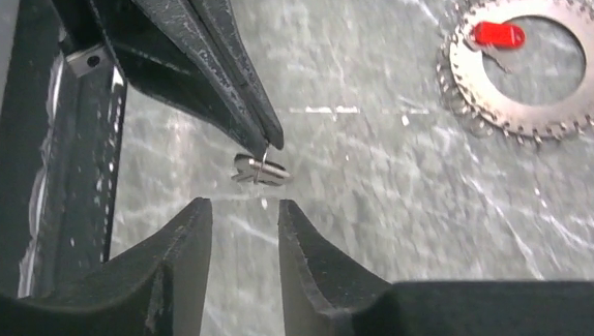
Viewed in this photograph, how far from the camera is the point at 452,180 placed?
1.286 feet

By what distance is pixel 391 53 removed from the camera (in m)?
0.414

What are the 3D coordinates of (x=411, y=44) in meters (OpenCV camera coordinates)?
(0.103, -0.113, 0.416)

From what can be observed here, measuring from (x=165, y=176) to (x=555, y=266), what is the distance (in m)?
0.332

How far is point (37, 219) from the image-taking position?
382mm

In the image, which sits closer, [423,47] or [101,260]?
[101,260]

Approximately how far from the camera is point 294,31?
420 mm

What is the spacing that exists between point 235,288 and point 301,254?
0.296 m

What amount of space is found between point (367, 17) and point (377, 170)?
14.5 cm

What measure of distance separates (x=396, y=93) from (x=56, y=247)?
0.331 m

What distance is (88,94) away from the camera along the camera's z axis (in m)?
0.406

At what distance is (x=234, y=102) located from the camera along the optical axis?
0.522 ft

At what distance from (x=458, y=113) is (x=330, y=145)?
0.115m

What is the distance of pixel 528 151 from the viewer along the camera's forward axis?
15.60 inches

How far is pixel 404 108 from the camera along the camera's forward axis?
15.92 inches

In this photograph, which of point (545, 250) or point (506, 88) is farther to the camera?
point (506, 88)

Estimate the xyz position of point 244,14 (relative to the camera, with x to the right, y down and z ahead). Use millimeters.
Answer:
(-51, -147, 423)

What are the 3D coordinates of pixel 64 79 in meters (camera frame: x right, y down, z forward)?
(-0.222, -0.085, 0.408)

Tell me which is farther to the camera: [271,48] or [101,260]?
[271,48]

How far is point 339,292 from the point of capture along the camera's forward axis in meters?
0.077

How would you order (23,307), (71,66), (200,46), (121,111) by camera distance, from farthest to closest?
(121,111)
(71,66)
(200,46)
(23,307)

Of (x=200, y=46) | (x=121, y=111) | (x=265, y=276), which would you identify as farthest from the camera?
(x=121, y=111)

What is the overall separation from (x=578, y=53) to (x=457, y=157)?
5.76 inches
